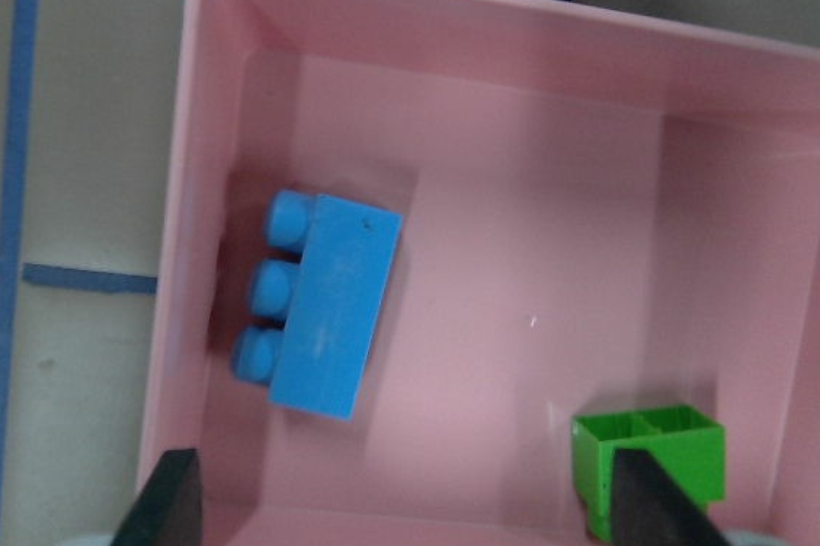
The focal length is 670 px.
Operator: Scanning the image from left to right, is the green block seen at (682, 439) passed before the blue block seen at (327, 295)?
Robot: No
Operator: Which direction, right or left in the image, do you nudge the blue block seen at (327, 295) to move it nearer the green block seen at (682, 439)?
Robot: Right
